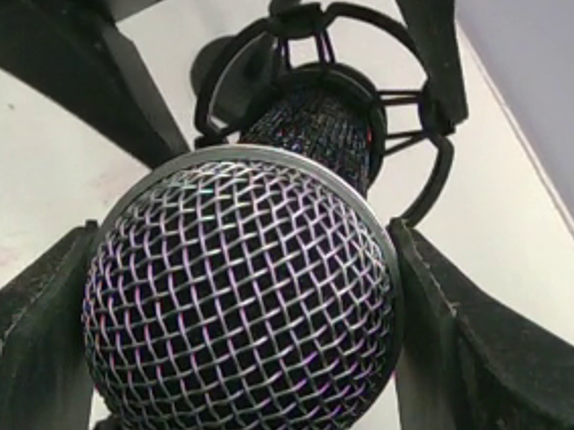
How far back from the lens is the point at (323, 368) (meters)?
0.110 m

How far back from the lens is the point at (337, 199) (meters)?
0.120 m

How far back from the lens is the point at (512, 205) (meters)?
0.835 m

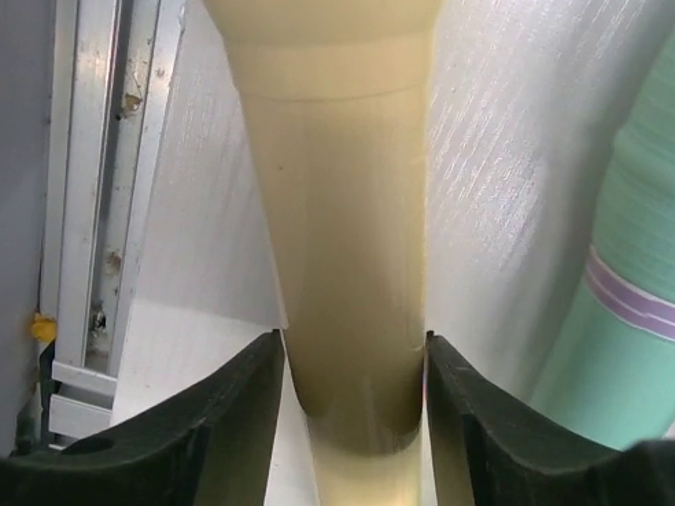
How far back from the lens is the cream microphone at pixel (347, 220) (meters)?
0.103 m

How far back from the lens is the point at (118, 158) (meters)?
0.161 m

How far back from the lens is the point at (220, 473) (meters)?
0.087 m

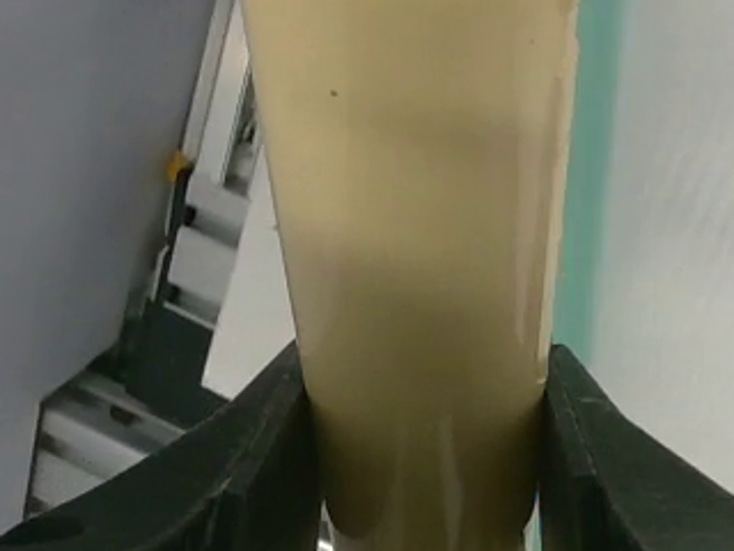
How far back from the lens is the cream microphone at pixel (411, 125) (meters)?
0.088 m

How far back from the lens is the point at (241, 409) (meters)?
0.112 m

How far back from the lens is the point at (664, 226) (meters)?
0.229 m

